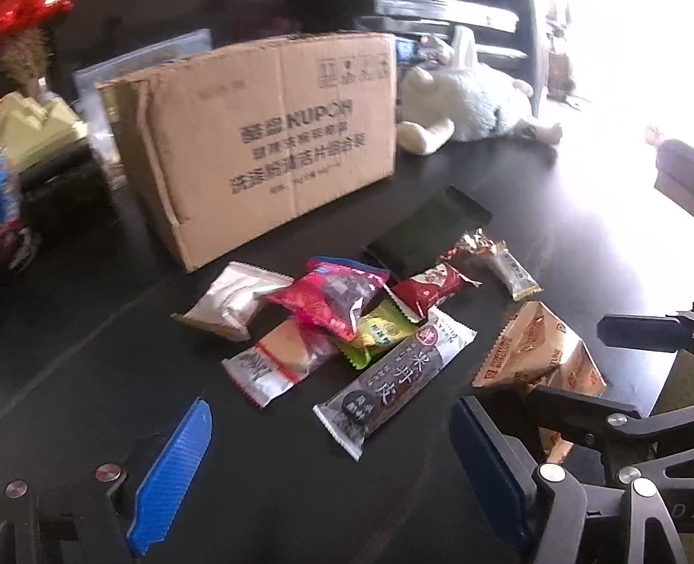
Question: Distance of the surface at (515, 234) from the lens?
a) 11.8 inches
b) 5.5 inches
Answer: a

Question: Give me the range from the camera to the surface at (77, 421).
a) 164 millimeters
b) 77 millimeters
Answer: a

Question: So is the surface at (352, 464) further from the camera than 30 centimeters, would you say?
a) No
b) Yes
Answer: a

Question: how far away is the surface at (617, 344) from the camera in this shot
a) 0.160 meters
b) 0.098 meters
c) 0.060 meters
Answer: a

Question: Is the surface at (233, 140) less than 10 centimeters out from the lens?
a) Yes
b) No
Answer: b

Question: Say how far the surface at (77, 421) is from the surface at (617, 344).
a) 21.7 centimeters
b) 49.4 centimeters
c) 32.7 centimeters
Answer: c

